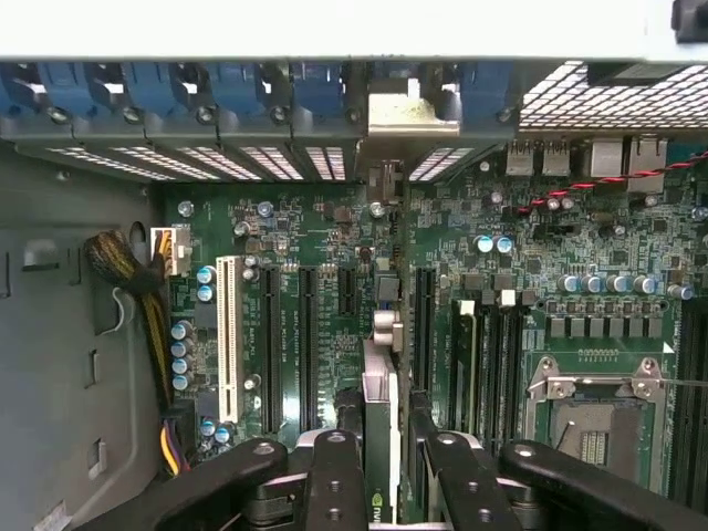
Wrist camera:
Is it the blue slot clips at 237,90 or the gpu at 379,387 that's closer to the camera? blue slot clips
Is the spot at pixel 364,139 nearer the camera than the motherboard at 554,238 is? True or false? True
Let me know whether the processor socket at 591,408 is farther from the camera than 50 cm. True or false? False
